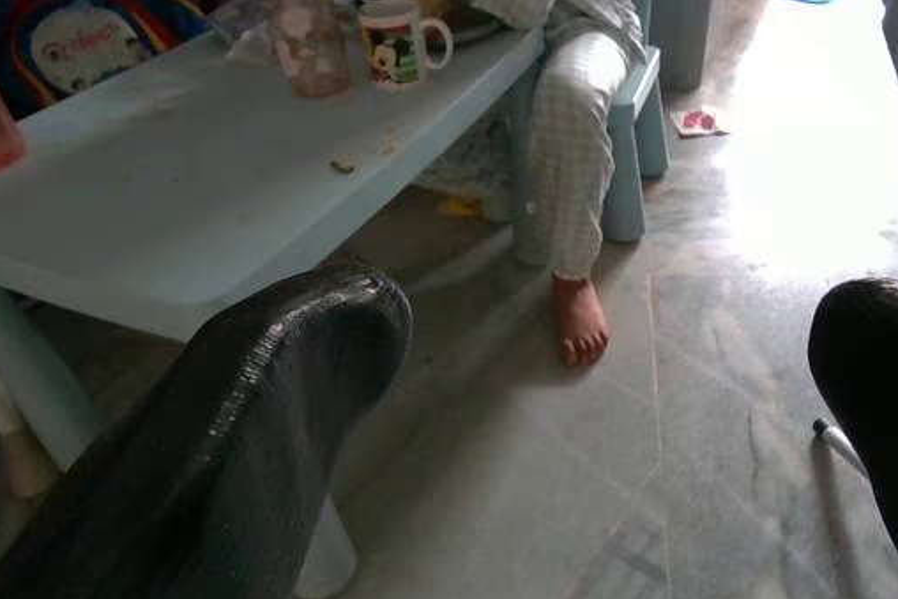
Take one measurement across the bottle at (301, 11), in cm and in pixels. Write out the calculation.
Actual size ~ 7.6 cm
Edges: (271, 17), (334, 6)
Size in pixels = sqrt((334 - 271)**2 + (17 - 6)**2) = 64 px
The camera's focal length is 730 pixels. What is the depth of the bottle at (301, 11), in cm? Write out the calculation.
Depth = focal length * actual size / size in pixels = 730 * 7.6 / 64 = 86.7 cm
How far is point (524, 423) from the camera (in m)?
1.108
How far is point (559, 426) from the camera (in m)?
1.098
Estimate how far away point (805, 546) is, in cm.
93.3
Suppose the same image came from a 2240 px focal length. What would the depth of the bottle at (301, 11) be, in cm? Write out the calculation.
Depth = focal length * actual size / size in pixels = 2240 * 7.6 / 64 = 266.0 cm
